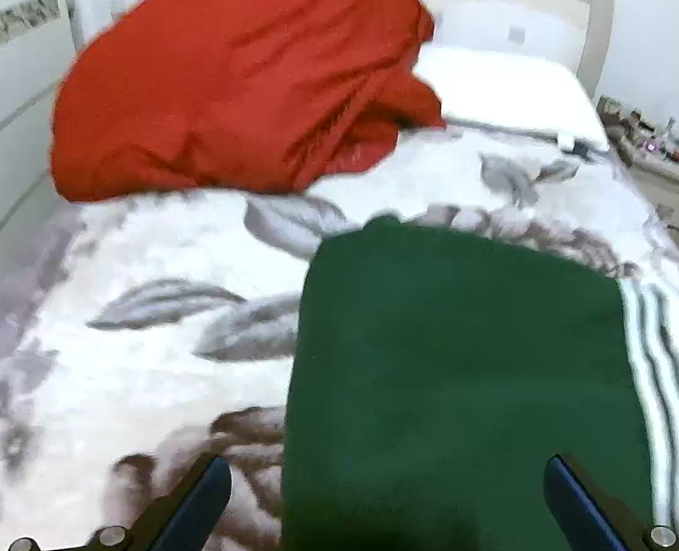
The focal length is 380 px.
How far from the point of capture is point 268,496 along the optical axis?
9.93 inches

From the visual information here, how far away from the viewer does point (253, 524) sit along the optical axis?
236mm

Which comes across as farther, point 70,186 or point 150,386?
point 70,186

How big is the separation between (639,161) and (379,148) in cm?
70.4

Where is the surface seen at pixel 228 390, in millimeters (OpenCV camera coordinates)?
(-101, 100, 326)

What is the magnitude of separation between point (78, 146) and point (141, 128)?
17.3 cm

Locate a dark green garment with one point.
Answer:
(457, 407)

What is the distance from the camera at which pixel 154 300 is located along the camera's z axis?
41.9cm

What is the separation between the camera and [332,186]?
56.9 centimetres

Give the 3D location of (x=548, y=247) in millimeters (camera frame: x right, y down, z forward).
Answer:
(276, -47, 463)

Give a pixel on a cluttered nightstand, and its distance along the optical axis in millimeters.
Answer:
(661, 165), 732 millimeters

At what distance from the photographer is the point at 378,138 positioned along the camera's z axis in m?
0.657

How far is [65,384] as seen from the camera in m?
0.341

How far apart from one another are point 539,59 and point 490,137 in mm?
438

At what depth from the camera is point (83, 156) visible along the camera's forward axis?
24.28 inches

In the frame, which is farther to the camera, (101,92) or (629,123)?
(629,123)

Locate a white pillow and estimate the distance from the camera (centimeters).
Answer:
(513, 91), 74.3 centimeters

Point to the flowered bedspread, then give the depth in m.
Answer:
[135, 369], 0.350 m

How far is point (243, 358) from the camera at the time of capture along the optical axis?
1.150ft

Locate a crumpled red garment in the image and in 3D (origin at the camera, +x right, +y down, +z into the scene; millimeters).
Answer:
[240,85], at (-169, -324, 578)

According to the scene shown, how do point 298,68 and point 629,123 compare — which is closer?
point 298,68

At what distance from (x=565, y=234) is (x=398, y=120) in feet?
1.211
